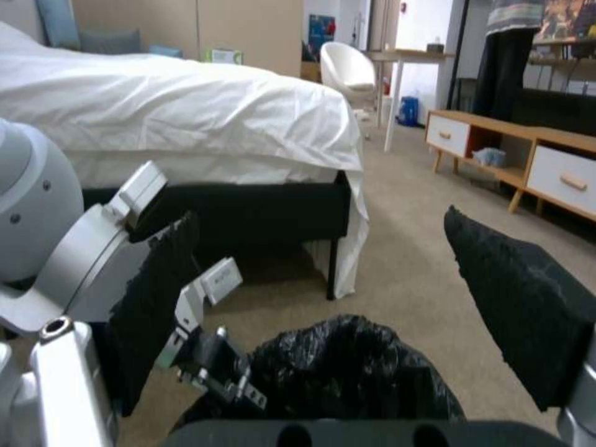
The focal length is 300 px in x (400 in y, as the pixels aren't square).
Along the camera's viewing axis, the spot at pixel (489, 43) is 2.58 metres out.
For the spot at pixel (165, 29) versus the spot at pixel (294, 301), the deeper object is the spot at pixel (165, 29).
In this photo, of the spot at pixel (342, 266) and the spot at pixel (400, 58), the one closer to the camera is the spot at pixel (342, 266).
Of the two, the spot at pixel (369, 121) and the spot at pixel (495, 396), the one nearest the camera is the spot at pixel (495, 396).
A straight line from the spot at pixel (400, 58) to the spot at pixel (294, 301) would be 2.68 metres long.
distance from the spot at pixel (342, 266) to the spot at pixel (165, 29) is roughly 3.60 metres
